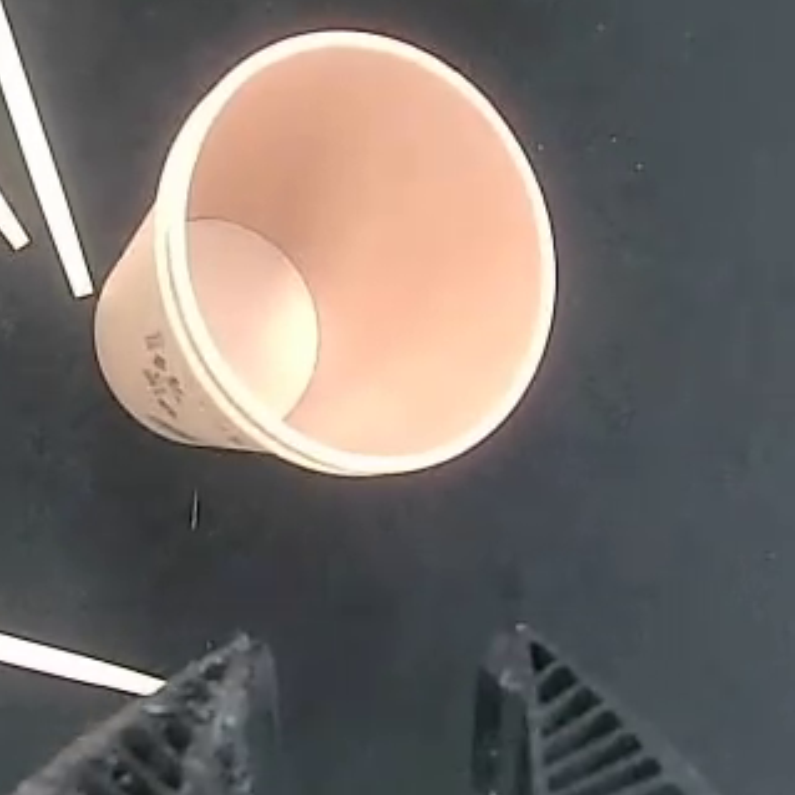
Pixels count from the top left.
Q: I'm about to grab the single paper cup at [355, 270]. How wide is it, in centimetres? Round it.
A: About 8 centimetres, judging by the image.
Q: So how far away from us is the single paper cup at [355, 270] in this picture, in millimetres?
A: Its depth is about 266 millimetres.
